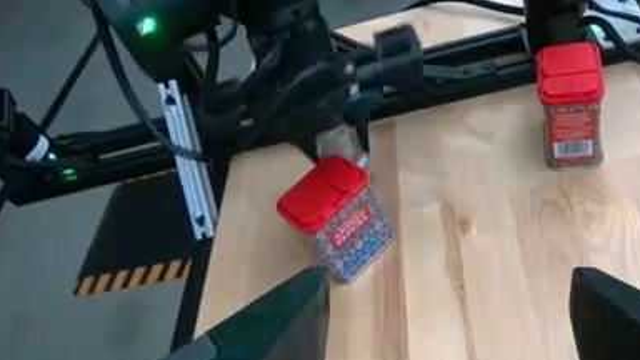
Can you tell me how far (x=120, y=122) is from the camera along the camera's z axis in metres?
2.330

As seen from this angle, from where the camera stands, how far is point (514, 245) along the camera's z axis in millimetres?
401

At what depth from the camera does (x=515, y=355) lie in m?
0.347

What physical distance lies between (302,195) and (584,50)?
245mm

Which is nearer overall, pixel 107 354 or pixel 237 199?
pixel 237 199

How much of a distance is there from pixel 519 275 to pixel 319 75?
0.674 ft

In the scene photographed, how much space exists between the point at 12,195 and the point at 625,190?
0.645 m

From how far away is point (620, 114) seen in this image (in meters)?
0.442

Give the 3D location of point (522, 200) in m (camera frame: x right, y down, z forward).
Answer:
(0.168, 0.017, 0.425)

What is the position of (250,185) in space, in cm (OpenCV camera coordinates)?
(-6.7, 0.6, 56.1)

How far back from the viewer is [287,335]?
7.6 centimetres

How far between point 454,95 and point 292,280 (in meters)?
0.461

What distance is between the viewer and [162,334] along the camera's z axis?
1.574 m

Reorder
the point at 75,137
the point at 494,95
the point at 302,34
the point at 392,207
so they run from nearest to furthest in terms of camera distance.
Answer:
1. the point at 302,34
2. the point at 392,207
3. the point at 494,95
4. the point at 75,137

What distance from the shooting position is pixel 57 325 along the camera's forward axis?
5.746ft

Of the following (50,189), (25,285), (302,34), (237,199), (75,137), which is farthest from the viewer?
(25,285)

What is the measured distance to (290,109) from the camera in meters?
0.368

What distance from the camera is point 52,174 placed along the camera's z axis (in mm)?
655

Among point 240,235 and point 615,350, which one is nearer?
point 615,350

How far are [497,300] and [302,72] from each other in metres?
0.213

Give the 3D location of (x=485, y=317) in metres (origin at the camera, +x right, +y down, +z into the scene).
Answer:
(0.120, 0.099, 0.373)

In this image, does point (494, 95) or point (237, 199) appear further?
point (237, 199)

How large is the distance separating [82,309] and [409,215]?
1571 mm
